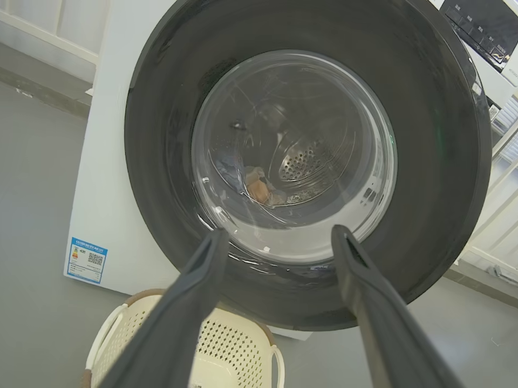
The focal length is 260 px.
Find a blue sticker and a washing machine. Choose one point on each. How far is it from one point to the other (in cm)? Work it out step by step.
Blue sticker: at (87, 255), depth ≈ 46.8 cm
Washing machine: at (289, 115), depth ≈ 41.0 cm
Difference across the image ≈ 44.1 cm
Depth difference = 46.8 − 41.0 = 5.8 cm
Straight-line distance = √(difference across the image² + depth difference²) = √(44.1² + 5.8²) = 44.5 cm
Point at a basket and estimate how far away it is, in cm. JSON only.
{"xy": [236, 351], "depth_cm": 51.5}
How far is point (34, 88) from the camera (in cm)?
85.3
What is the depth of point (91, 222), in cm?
43.7
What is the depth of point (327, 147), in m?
0.443
